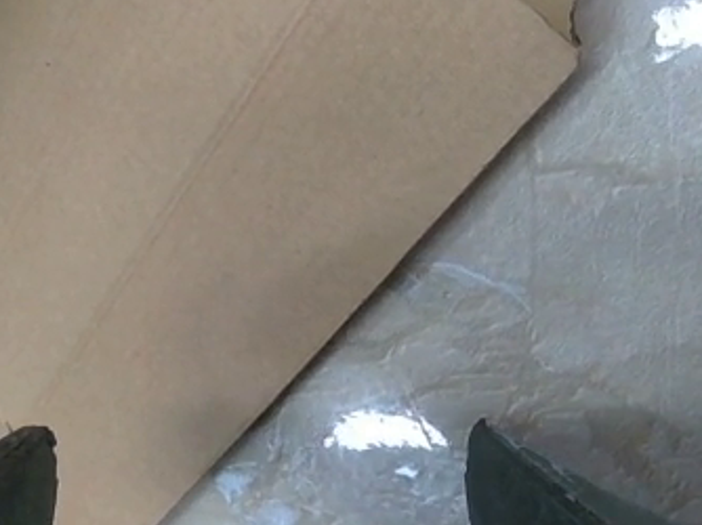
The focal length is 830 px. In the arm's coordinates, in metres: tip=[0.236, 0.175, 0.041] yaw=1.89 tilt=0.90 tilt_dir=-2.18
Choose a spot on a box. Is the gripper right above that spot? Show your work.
Box: pixel (137, 95)
Going straight down, the gripper lands at: (345, 408)
Gap right in the picture ≈ -0.053 m
Gap up in the picture ≈ 0.066 m
Picture right, in the arm's axes = (cos(yaw), sin(yaw)) = (cos(1.89), sin(1.89)) = (-0.314, 0.949)
Picture up, in the arm's axes = (-sin(yaw), cos(yaw)) = (-0.949, -0.314)
Move = gap right · picture right + gap up · picture up = -0.053 · (-0.314, 0.949) + 0.066 · (-0.949, -0.314) = (-0.046, -0.071) m
Goal = tip + move = (0.236, 0.175) + (-0.046, -0.071) = (0.190, 0.104) m
Length of the move = √((-0.046)² + (-0.071)²) = 0.085 m
Lined up (within 0.02 m)? 0.085 ≥ 0.02, so no
